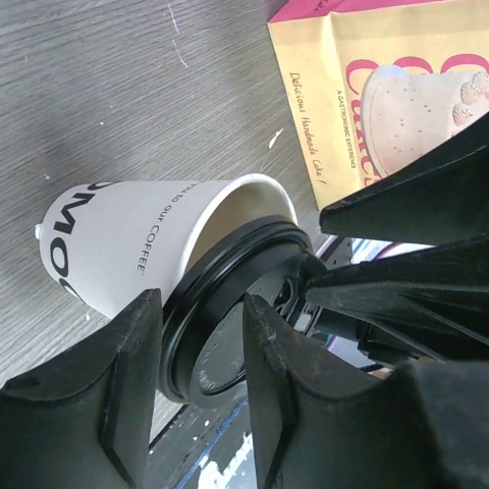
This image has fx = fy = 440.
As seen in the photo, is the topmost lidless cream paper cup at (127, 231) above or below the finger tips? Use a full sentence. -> In the photo, the topmost lidless cream paper cup at (127, 231) is above the finger tips.
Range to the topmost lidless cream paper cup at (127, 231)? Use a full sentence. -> The depth of the topmost lidless cream paper cup at (127, 231) is 6.9 inches.
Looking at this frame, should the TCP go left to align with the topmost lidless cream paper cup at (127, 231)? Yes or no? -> yes
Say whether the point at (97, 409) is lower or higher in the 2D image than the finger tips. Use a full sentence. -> The point at (97, 409) is lower in the 2D image.
